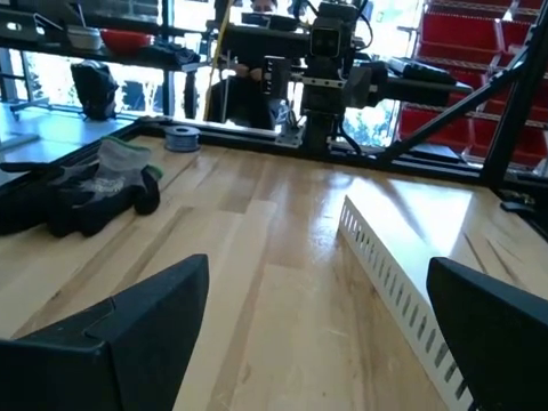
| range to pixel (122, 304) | 7.2cm. |
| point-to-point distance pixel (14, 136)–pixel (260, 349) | 315.6cm. |
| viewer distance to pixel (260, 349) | 30.8cm. |
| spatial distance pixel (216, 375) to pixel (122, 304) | 23.9cm. |
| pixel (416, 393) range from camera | 28.3cm. |
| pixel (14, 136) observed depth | 275.6cm. |
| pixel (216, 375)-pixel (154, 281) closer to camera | Pixel (154, 281). |
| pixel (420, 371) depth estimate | 30.2cm. |
